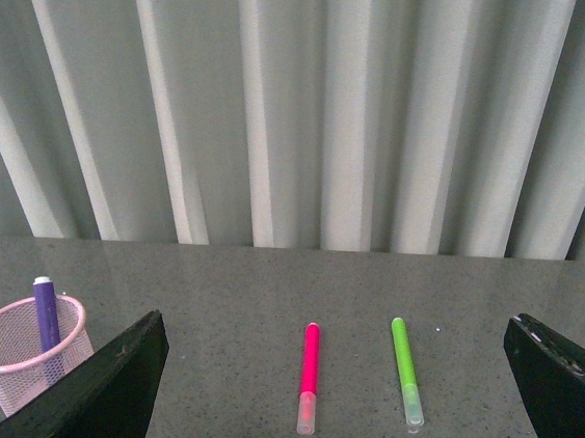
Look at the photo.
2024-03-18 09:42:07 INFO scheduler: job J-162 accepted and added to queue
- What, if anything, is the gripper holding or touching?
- The gripper is not holding or touching anything.
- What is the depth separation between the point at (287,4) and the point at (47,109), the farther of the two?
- approximately 0.123 metres
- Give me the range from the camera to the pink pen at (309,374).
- approximately 0.408 metres
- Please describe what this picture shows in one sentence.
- The picture shows a pink and a green marker lying on a dark grey surface in front of a pale grey curtain, with a purple marker standing in a pink basket at the left and black gripper jaws at both sides.
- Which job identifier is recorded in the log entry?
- Job J-162
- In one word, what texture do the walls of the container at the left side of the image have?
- Mesh
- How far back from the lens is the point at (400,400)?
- approximately 0.393 metres
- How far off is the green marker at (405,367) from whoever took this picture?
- approximately 0.413 metres
